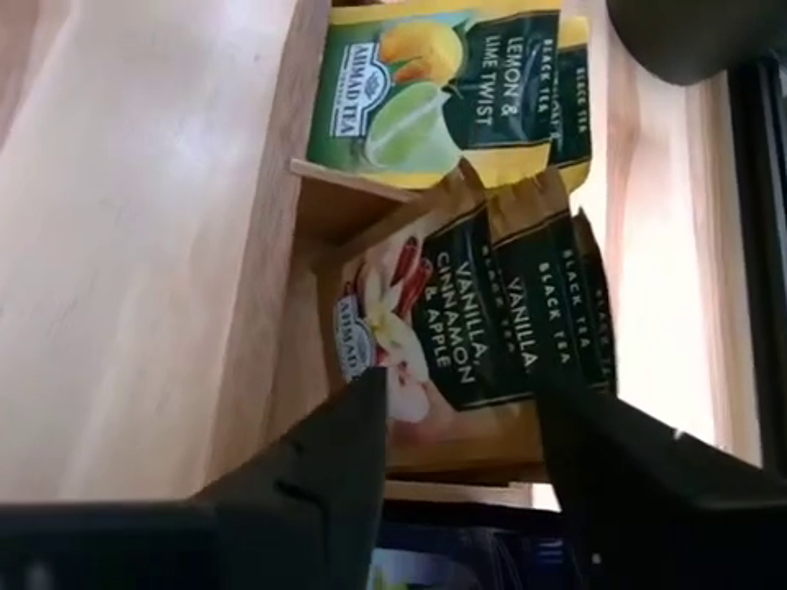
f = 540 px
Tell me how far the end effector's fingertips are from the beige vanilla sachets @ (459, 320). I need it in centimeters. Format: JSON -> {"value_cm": 2.2}
